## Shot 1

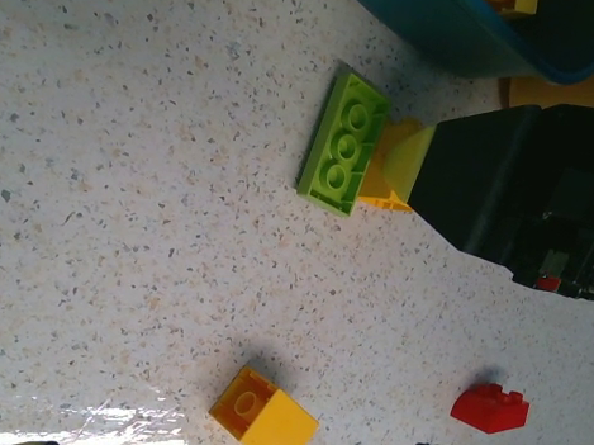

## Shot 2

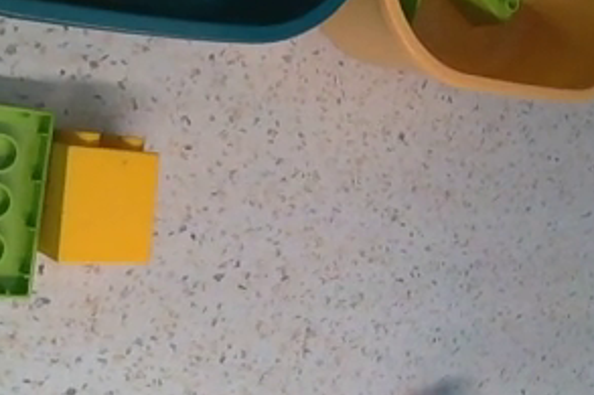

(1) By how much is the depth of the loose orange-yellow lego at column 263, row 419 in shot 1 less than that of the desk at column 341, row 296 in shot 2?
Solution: 12.3 cm
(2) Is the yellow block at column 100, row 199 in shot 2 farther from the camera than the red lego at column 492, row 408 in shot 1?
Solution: no
